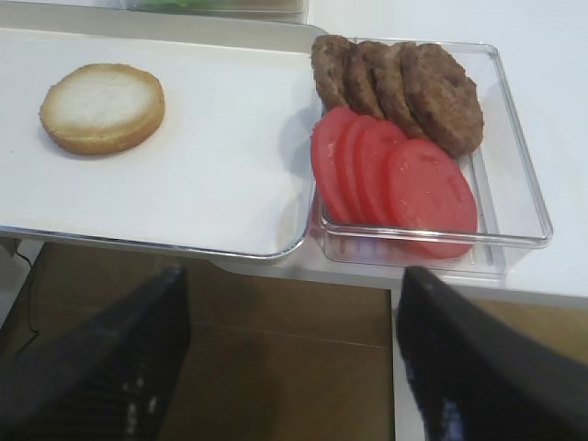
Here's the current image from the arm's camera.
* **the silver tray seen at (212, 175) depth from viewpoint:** 34.1 centimetres
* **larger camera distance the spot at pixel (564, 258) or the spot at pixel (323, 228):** the spot at pixel (564, 258)
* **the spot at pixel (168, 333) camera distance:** 10.4 centimetres
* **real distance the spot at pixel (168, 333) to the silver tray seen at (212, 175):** 24.6 centimetres
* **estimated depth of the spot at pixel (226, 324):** 115.1 centimetres
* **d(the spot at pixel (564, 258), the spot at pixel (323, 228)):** 17.1 centimetres
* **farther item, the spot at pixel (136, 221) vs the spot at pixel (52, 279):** the spot at pixel (52, 279)
